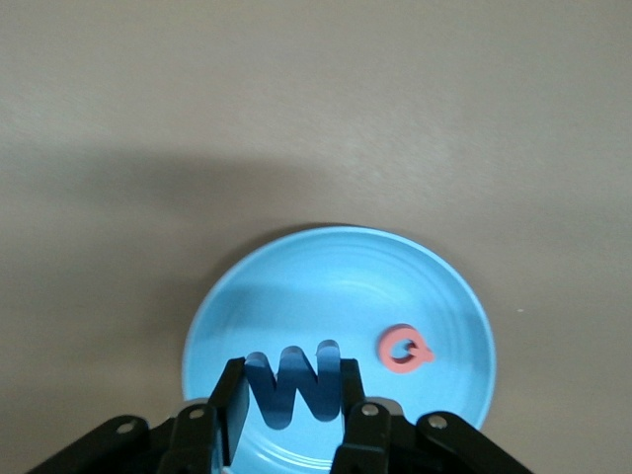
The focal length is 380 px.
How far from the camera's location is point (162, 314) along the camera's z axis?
0.253 m

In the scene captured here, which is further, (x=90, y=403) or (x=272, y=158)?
(x=90, y=403)

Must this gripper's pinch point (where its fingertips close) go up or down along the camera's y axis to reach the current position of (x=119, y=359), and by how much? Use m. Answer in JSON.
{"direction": "down", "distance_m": 0.022}

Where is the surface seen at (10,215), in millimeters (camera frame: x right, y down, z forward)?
(-193, -14, 237)

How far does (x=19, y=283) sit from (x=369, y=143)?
0.797 ft

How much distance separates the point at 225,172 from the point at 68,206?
3.99 inches

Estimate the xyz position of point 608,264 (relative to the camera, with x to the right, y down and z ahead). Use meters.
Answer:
(0.202, 0.018, 0.263)

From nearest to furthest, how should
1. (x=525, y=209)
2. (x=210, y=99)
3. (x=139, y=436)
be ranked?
(x=139, y=436), (x=210, y=99), (x=525, y=209)

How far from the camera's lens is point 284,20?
22.7 centimetres

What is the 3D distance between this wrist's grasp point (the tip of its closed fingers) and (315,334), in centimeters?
9.3

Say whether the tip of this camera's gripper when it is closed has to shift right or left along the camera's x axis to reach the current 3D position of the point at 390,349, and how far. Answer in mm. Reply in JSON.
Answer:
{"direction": "right", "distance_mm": 59}

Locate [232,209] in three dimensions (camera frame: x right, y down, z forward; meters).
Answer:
(-0.055, -0.018, 0.244)

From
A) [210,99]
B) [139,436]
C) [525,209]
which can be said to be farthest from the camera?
[525,209]

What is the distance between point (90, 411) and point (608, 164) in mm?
389

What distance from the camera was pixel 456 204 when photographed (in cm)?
25.1

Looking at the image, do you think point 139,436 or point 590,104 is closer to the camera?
point 139,436

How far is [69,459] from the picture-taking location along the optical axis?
9.5 centimetres

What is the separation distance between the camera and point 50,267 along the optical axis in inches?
9.61

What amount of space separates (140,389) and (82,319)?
6.2cm

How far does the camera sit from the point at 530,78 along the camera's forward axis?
240 mm

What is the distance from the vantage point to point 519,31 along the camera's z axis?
0.769 feet

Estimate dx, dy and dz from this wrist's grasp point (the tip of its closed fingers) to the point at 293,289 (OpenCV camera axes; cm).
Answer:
(-0.5, -2.6, 8.5)

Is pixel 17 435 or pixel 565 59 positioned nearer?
pixel 565 59

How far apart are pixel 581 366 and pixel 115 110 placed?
361mm

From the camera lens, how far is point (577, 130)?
0.247 metres

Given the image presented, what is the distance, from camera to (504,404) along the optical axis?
0.910 feet

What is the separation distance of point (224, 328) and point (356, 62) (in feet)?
0.610
